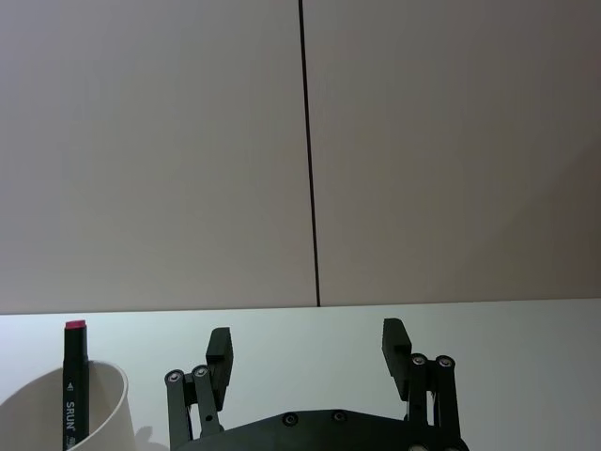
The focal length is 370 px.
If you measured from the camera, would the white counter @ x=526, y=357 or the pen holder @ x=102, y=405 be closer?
The pen holder is nearer the lens.

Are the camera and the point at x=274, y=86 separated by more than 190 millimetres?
Yes

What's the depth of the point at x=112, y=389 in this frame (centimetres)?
Roughly 29.6 centimetres from the viewpoint.

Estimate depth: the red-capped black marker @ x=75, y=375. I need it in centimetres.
It's roughly 27.4 centimetres from the lens.

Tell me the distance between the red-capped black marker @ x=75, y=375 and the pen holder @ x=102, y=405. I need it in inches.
My estimate is 1.9 inches.

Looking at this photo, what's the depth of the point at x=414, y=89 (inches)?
It's roughly 16.3 inches from the lens.

